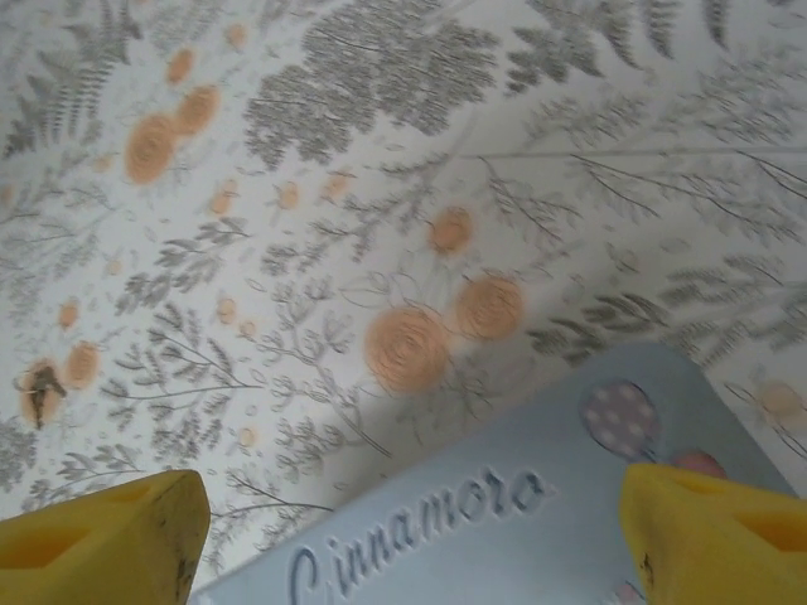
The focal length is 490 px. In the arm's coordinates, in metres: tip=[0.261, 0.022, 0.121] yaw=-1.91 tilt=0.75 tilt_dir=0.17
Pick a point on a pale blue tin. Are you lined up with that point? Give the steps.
Pale blue tin: at (505, 497)
Where the gripper would land if lowered straight down: (469, 466)
Gap right in the image ≈ 0.010 m
Gap up in the image ≈ -0.007 m
Image right, in the arm's axes = (cos(yaw), sin(yaw)) = (cos(-1.91), sin(-1.91)) = (-0.333, -0.943)
Image up, in the arm's axes = (-sin(yaw), cos(yaw)) = (0.943, -0.333)
Move = gap right · image right + gap up · image up = 0.010 · (-0.333, -0.943) + (-0.007) · (0.943, -0.333) = (-0.010, -0.007) m
Target = tip + move = (0.261, 0.022) + (-0.010, -0.007) = (0.251, 0.015) m
Distance to move = √((-0.010)² + (-0.007)²) = 0.012 m
Lined up (within 0.02 m)? 0.012 < 0.02, so yes
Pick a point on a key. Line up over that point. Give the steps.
Key: at (42, 391)
Where the gripper would land if lowered straight down: (469, 466)
Gap right in the image ≈ -0.309 m
Gap up in the image ≈ 0.026 m
Image right, in the arm's axes = (cos(yaw), sin(yaw)) = (cos(-1.91), sin(-1.91)) = (-0.333, -0.943)
Image up, in the arm's axes = (-sin(yaw), cos(yaw)) = (0.943, -0.333)
Move = gap right · image right + gap up · image up = -0.309 · (-0.333, -0.943) + 0.026 · (0.943, -0.333) = (0.127, 0.283) m
Target = tip + move = (0.261, 0.022) + (0.127, 0.283) = (0.388, 0.305) m
Distance to move = √(0.127² + 0.283²) = 0.310 m
Lined up before moving (within 0.02 m)? 0.310 ≥ 0.02, so no
